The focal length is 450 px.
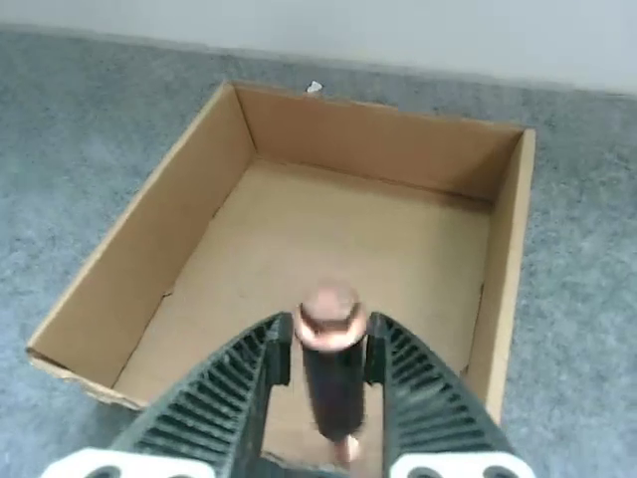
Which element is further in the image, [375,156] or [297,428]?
[375,156]

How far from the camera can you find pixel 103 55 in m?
0.35

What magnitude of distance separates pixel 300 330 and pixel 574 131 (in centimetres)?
23.0

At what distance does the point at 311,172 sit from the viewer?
0.25 meters

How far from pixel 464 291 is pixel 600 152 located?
0.401 feet

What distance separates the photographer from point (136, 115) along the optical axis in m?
0.30

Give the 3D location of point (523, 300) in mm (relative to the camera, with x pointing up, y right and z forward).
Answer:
(-27, 87, 203)

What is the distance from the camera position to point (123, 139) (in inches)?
11.43

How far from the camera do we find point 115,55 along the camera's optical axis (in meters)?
0.35

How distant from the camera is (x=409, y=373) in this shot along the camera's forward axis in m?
0.10

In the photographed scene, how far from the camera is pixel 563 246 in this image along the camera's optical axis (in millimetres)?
217

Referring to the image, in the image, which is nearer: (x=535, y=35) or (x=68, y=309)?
(x=68, y=309)

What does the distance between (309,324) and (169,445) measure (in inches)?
1.51

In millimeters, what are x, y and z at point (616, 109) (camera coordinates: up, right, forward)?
(78, 170, 267)

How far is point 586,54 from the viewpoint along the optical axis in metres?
0.26

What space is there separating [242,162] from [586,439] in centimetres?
20.5

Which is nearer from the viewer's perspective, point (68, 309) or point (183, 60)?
point (68, 309)
